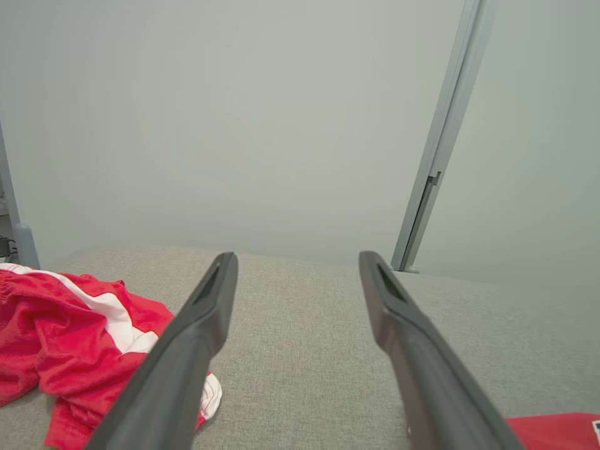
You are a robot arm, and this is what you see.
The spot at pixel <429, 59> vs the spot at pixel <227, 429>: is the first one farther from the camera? Yes
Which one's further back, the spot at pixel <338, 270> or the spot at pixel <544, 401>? The spot at pixel <338, 270>
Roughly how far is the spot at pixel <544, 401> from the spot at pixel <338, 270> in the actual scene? 29.4 centimeters
